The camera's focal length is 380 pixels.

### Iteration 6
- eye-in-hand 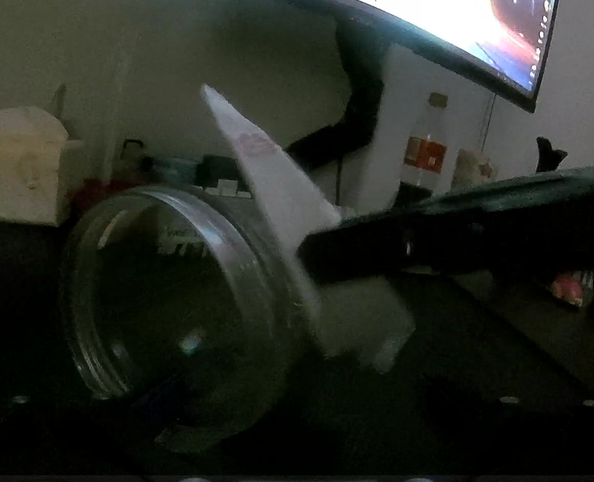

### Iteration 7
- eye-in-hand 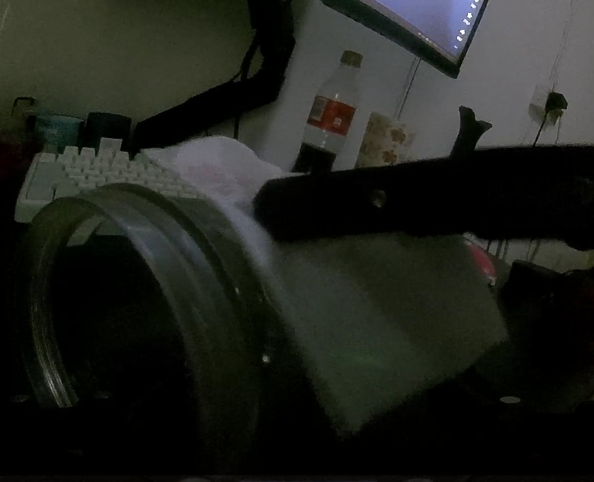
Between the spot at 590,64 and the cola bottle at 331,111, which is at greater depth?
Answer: the spot at 590,64
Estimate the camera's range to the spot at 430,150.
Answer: 83.4 cm
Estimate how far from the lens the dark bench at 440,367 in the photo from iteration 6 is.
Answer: 22.4 cm
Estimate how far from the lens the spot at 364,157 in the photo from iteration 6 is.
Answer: 67.5 cm
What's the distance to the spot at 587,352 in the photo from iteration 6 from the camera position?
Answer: 30.0 cm
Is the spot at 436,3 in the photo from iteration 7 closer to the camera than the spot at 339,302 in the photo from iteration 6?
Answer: no
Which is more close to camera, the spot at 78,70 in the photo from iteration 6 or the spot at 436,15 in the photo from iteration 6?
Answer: the spot at 436,15 in the photo from iteration 6
